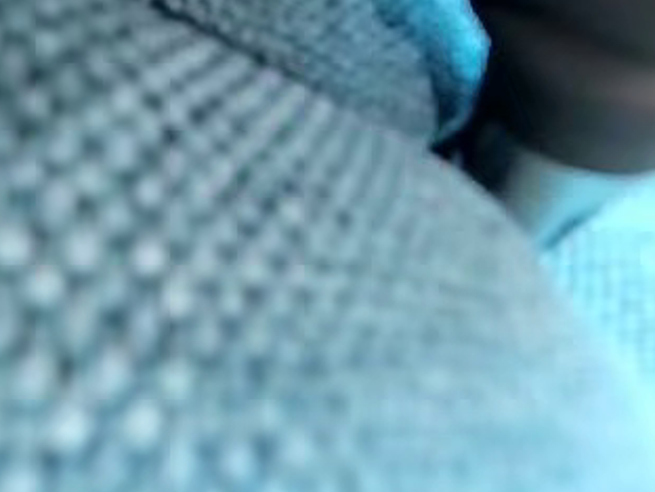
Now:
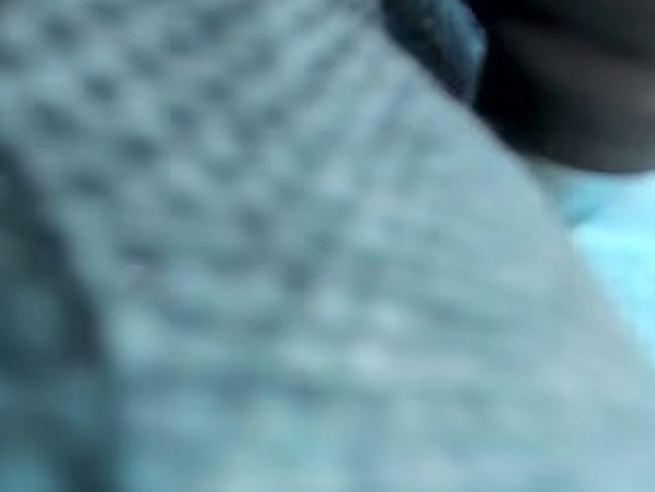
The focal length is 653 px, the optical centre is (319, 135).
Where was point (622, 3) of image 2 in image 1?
on the gripper
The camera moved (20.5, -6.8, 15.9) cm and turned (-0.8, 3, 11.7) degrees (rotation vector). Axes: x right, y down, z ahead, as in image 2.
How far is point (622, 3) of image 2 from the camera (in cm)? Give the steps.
Match in image 1: it moves with the camera, so can't triangulate
Depth ~ 6.4 cm
